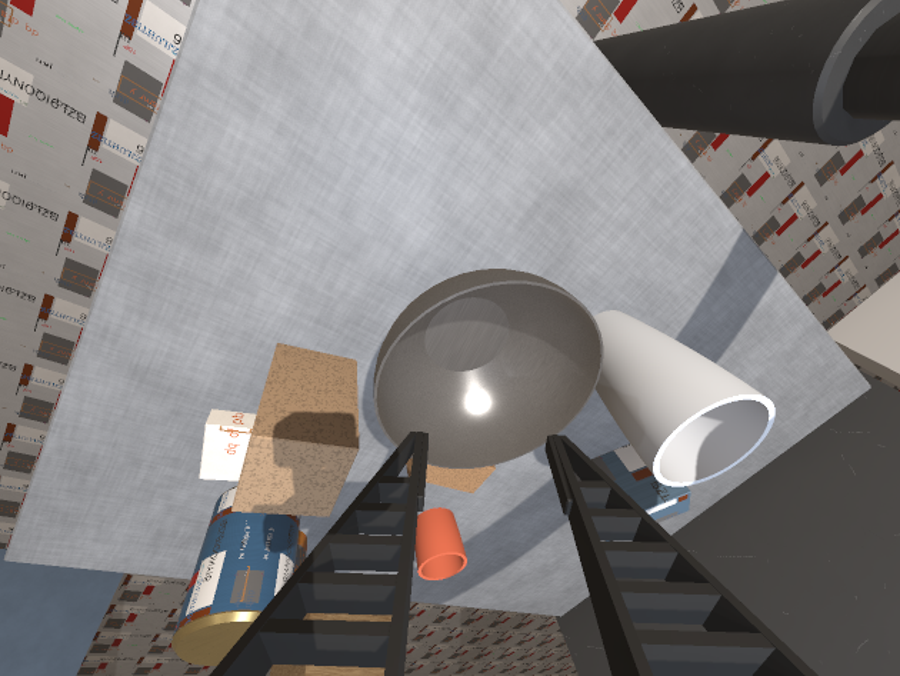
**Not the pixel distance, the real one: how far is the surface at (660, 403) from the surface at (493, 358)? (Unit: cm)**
Around 12.6 cm

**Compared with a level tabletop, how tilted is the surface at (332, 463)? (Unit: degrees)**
Around 0°

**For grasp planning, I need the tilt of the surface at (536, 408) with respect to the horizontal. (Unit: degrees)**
Around 68°

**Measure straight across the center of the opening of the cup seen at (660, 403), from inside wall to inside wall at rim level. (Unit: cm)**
Around 7.2 cm

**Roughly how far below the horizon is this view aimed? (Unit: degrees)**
Around 55°

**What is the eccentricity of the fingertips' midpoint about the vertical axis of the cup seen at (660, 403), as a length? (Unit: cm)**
Around 20.3 cm

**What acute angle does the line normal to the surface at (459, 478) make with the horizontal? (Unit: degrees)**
Around 90°

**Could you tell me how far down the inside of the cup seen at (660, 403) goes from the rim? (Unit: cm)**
Around 11.8 cm

